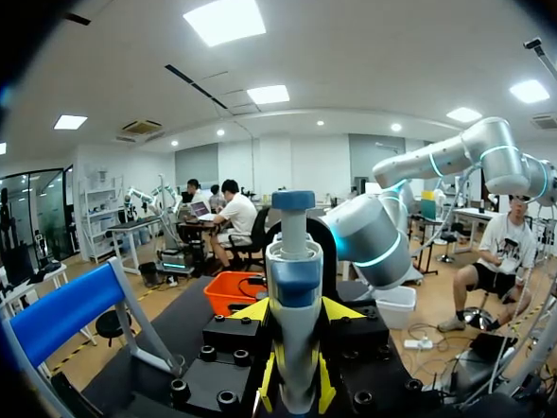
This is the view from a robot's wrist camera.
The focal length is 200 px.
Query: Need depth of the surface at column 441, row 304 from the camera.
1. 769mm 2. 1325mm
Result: 2
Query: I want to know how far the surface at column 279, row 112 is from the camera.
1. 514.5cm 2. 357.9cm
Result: 2
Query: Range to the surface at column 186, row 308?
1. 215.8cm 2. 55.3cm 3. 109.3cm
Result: 2
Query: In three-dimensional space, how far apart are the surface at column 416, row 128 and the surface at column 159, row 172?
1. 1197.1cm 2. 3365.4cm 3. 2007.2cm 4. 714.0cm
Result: 4
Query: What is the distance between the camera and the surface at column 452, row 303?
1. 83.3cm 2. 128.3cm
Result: 2
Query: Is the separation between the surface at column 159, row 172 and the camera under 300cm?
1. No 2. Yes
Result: 1
